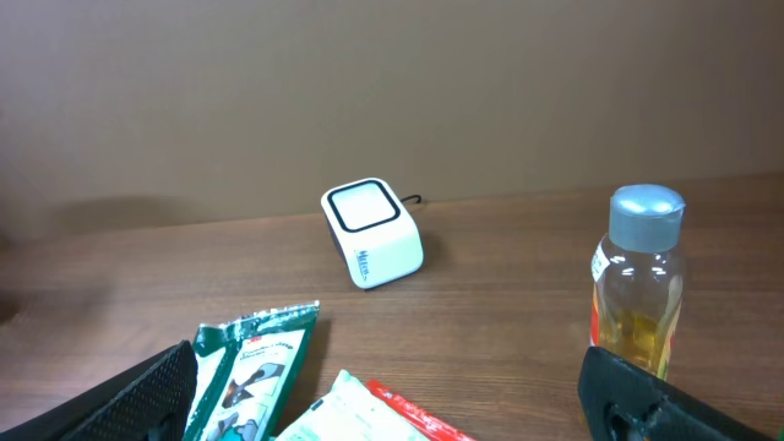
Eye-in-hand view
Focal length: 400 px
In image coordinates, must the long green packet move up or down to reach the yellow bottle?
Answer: up
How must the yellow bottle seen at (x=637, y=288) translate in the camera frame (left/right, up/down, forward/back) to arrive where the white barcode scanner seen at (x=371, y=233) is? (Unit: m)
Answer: left: 0.147, up: 0.020, forward: 0.239
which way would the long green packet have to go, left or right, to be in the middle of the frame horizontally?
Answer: right
